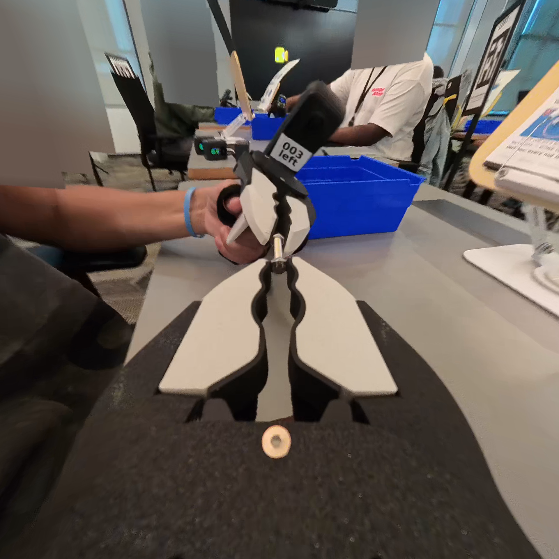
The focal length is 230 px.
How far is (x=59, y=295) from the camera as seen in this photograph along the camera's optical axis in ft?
0.777

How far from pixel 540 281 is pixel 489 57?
1115mm

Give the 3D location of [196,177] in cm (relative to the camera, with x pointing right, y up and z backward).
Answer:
(-26.2, 31.9, -73.5)

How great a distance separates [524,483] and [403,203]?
386mm

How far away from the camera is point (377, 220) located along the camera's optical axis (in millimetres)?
438

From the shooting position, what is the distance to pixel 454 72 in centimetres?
461.1

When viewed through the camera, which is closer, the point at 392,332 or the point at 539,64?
the point at 392,332

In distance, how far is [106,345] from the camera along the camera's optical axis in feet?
0.934

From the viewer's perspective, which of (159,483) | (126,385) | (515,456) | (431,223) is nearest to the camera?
(159,483)

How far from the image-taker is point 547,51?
14.026 ft

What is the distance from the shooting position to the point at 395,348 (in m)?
0.075

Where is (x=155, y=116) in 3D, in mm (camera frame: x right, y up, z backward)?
(-1006, 1327, -1904)

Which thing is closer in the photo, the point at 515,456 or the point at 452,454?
the point at 452,454

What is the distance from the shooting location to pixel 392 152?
4.071 ft

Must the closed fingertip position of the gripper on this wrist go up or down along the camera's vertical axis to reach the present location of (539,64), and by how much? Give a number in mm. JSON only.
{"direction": "up", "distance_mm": 4002}

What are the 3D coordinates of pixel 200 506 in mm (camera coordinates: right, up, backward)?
(-14, -39, -41)

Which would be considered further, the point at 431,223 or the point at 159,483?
the point at 431,223

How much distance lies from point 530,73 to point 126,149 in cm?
769.2

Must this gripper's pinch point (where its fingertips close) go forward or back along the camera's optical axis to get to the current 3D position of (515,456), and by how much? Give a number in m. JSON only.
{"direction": "forward", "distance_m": 0.025}

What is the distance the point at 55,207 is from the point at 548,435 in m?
0.582

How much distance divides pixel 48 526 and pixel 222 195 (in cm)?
22.6

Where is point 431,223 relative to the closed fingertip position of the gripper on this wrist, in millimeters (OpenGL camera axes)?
(328, 111, -362)

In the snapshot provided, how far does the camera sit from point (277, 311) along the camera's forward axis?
0.925 feet

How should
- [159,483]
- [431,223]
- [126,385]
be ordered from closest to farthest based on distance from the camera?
[159,483]
[126,385]
[431,223]

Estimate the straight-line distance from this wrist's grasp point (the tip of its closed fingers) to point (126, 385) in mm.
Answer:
98

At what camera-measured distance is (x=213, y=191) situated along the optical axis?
0.282 m

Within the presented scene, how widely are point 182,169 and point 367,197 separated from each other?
2217mm
